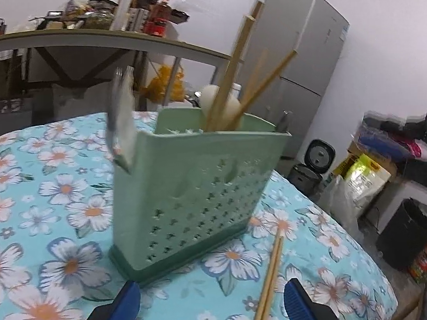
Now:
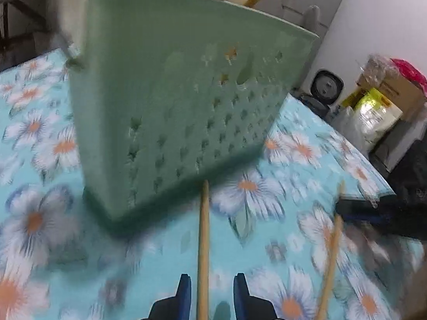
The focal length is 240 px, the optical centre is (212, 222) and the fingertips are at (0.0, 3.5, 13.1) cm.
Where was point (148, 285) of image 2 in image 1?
out of view
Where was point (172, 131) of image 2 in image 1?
[179, 216]
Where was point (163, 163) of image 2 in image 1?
[172, 237]
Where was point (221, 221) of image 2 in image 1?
[211, 279]
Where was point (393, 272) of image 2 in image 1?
[356, 319]
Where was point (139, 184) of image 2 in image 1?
[155, 250]
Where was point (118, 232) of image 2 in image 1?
[137, 280]
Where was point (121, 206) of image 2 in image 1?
[142, 264]
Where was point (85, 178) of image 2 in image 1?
[113, 240]
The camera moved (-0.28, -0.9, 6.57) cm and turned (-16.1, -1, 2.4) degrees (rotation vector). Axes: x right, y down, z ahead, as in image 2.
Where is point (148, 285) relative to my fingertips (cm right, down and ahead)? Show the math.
Same point in image 1: out of view, so can't triangulate
Depth ≈ 13.6 cm
Right of the camera ≈ -3.8 cm
Down from the camera ≈ 3.7 cm
Offset = (right, down, depth) − fingertips = (-3.8, 3.7, 13.6) − (0.0, 3.5, 13.1) = (-3.8, 0.2, 0.5) cm
If I closed now, would that point be between the fingertips? maybe
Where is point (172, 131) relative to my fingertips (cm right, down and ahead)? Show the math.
Same point in image 1: (179, 216)
Lens distortion: too large to triangulate
Depth ≈ 12.1 cm
Right of the camera ≈ -2.2 cm
Down from the camera ≈ -4.9 cm
Offset = (right, down, depth) − fingertips = (-2.2, -4.9, 12.1) − (0.0, 3.5, 13.1) = (-2.2, -8.4, -1.0) cm
If I closed now, would that point be between the fingertips? no
